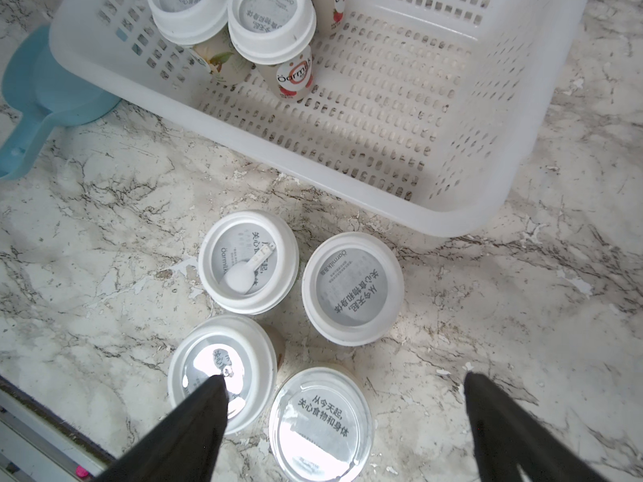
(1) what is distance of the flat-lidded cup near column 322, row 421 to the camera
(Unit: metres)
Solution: roughly 0.183 metres
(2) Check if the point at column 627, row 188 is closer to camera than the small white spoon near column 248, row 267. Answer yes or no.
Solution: no
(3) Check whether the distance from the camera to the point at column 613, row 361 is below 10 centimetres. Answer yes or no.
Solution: no
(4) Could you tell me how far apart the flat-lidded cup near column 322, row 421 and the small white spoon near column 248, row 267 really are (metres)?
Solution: roughly 0.110 metres
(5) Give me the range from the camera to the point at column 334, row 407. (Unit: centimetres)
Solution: roughly 18.3 centimetres
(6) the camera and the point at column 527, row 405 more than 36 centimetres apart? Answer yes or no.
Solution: no
